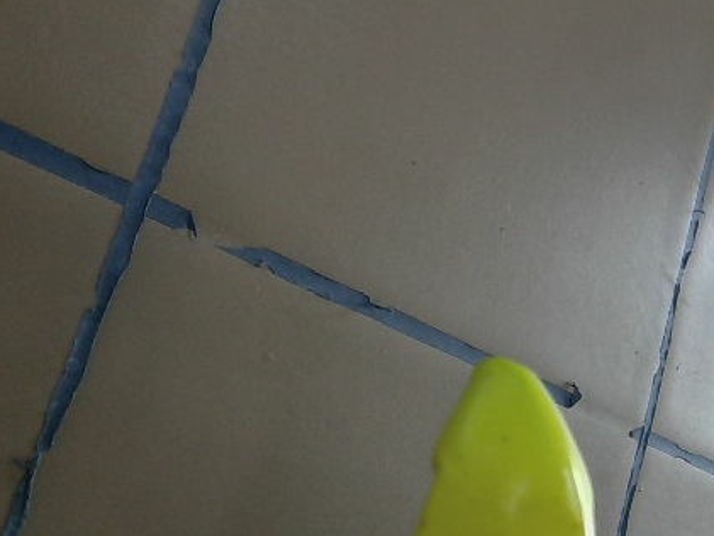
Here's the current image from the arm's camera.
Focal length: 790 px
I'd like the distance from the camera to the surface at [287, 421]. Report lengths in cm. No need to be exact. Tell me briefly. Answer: Looks like 37 cm.
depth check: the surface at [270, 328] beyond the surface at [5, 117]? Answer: Yep.
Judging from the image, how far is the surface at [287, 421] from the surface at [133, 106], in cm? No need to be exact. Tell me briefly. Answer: Just about 15 cm.
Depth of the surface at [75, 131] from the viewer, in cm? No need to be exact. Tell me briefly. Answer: It's roughly 31 cm from the lens.
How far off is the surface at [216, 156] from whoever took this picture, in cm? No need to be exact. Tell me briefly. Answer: Maybe 35 cm.
